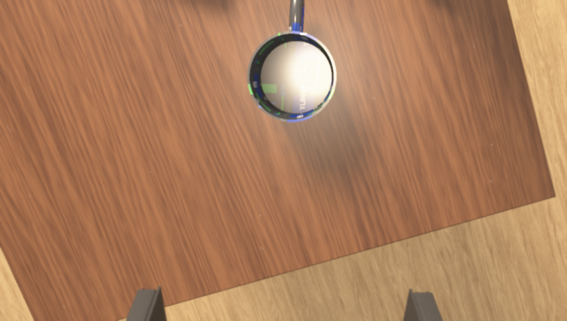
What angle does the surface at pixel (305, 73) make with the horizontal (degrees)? around 0 degrees
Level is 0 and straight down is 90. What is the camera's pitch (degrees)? around 78 degrees
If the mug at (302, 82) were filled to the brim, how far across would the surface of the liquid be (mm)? around 67 millimeters
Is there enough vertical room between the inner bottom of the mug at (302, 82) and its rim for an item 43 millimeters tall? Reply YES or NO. YES
